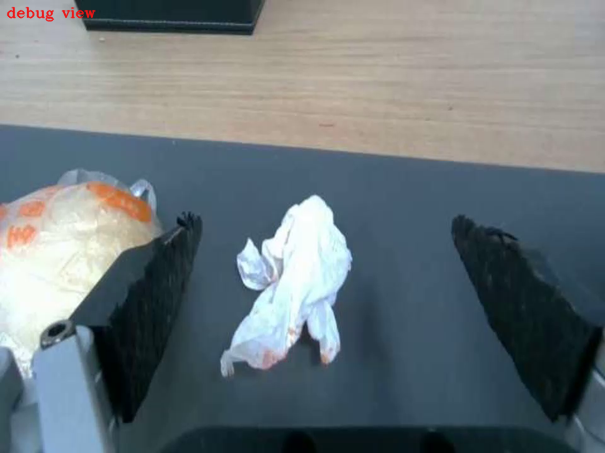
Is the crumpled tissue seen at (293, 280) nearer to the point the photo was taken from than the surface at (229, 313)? yes
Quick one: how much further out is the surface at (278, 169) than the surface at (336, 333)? 3.0 in
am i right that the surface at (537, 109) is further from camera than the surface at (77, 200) yes
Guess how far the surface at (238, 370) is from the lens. 6.0 in
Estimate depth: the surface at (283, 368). 6.0 in
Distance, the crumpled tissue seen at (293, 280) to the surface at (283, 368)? 1.4 in
